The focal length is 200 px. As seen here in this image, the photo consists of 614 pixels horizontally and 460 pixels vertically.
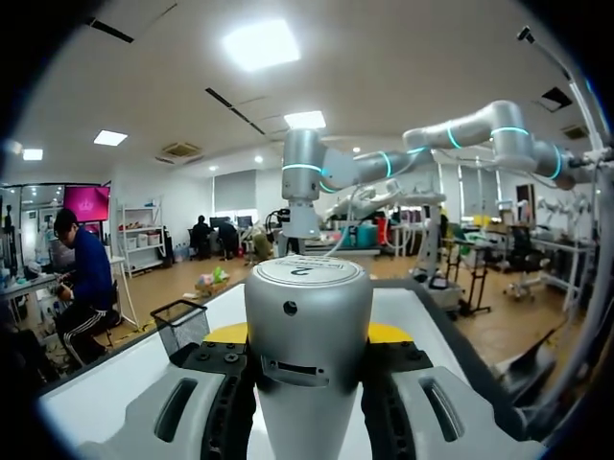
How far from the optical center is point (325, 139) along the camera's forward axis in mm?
3679

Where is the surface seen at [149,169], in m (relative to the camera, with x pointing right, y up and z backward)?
(-3.985, 1.670, -3.575)

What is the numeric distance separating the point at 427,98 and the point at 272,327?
316.1 centimetres

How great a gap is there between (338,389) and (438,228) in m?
2.303

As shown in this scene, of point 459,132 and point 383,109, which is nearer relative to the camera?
point 459,132

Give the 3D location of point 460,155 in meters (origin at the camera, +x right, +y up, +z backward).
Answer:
(3.424, 1.878, -3.468)

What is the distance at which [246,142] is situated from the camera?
3.708 meters

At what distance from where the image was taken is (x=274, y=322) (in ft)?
0.218

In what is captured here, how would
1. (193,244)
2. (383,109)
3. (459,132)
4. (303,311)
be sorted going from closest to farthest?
1. (303,311)
2. (459,132)
3. (383,109)
4. (193,244)

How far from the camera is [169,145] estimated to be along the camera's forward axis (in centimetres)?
299.6

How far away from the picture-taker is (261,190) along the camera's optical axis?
16.973ft

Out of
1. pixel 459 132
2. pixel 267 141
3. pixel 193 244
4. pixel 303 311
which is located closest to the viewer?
pixel 303 311

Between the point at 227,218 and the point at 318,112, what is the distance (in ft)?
11.817

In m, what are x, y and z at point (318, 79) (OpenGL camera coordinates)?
(0.070, 1.862, -1.856)

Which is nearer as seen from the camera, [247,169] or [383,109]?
[383,109]

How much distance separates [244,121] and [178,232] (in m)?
3.451

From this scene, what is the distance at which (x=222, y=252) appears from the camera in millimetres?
5142

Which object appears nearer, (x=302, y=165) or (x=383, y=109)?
(x=302, y=165)

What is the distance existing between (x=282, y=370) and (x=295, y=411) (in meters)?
0.025

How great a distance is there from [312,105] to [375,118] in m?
1.105

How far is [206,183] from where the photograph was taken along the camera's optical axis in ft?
17.474

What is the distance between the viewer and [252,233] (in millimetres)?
4130

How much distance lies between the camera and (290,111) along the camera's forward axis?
2.656m
